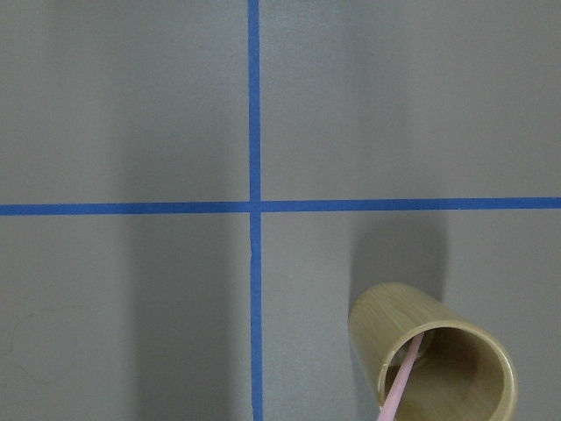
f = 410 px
Which object has the greater depth, the chopstick seen at (398, 387) or point (128, 196)? Answer in a sentence.
Answer: Ranking the chopstick seen at (398, 387) and point (128, 196) by depth, the farther comes out as point (128, 196).
What's the depth of point (230, 40) in this frame? No need to be exact. Answer in a sentence.
Answer: The distance from the camera to point (230, 40) comes out to 0.36 metres.
camera to the bamboo cup seen at (435, 360) distance pls
No need to be exact. Answer in a sentence.
Answer: The bamboo cup seen at (435, 360) is at a depth of 0.33 metres.
How far is the chopstick seen at (398, 387) from the bamboo cup seen at (435, 360)? No need to be exact. Answer in a sentence.
Answer: distance from the chopstick seen at (398, 387) to the bamboo cup seen at (435, 360) is roughly 0.10 metres
Not the pixel distance, the real one: how far is point (230, 40) from point (81, 347)? No need to be exact. Answer in a sentence.
Answer: The segment joining point (230, 40) and point (81, 347) has a length of 0.31 metres.
